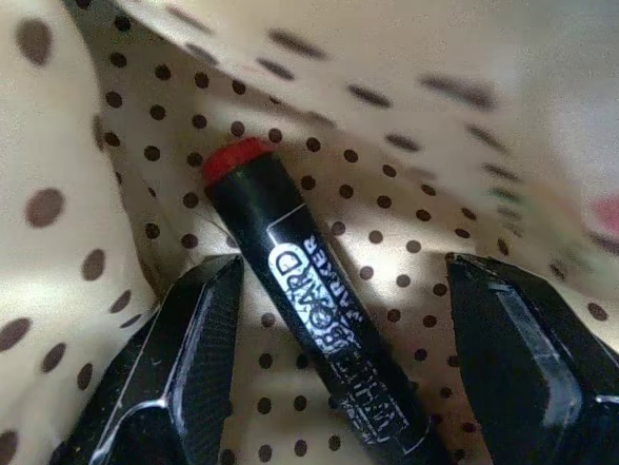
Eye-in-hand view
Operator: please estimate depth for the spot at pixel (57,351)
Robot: 6.2 centimetres
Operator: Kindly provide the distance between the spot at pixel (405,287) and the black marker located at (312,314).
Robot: 3.1 centimetres
